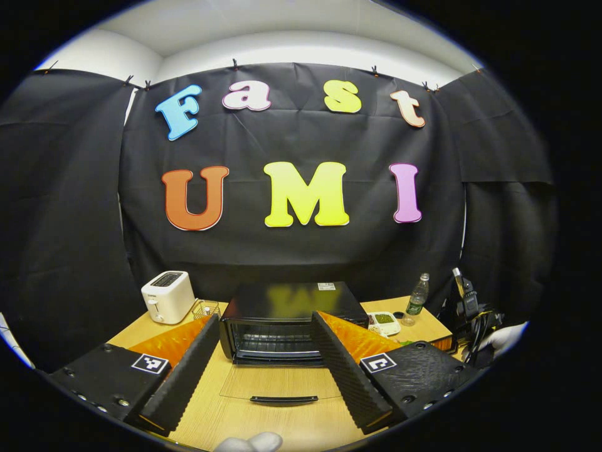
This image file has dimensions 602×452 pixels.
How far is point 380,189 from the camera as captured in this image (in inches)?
29.90

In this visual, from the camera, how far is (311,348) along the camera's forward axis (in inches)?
16.35

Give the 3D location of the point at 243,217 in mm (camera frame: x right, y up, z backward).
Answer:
(-211, 36, -717)

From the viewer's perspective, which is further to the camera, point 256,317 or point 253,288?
point 253,288

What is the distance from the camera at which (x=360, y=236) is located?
75.5cm

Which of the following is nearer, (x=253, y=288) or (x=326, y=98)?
(x=253, y=288)

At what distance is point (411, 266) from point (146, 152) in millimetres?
1310

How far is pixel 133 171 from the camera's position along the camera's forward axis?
60.8 cm

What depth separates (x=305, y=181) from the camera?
754 mm

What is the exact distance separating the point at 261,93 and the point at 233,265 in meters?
0.846

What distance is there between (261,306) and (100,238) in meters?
0.715

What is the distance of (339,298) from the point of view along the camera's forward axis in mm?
447

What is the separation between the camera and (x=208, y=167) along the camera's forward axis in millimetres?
690

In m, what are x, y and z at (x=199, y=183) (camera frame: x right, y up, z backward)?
(-0.392, 0.193, -0.693)

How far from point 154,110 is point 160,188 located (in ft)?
1.584

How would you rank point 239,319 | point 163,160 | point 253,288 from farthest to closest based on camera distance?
point 163,160 → point 253,288 → point 239,319

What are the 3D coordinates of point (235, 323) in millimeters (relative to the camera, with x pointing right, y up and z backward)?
(-125, -226, -346)

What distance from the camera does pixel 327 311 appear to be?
0.388 m

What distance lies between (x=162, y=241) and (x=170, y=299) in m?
0.335

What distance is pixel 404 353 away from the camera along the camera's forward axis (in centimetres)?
7.0

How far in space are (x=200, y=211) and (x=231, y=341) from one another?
1.827ft

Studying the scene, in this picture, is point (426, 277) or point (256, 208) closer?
point (426, 277)

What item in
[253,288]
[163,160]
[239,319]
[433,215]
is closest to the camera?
[239,319]
